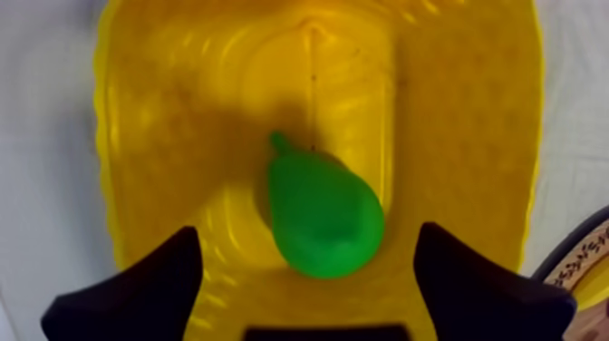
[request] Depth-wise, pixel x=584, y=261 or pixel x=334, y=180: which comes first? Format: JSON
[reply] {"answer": "pixel x=334, y=180"}
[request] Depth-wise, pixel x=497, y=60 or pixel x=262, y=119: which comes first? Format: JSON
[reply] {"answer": "pixel x=497, y=60"}
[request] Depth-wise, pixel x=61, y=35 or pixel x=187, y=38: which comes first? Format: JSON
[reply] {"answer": "pixel x=187, y=38"}
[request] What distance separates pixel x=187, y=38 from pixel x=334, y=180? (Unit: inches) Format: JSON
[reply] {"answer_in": 4.4}
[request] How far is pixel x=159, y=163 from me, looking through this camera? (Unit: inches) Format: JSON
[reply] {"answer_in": 6.5}
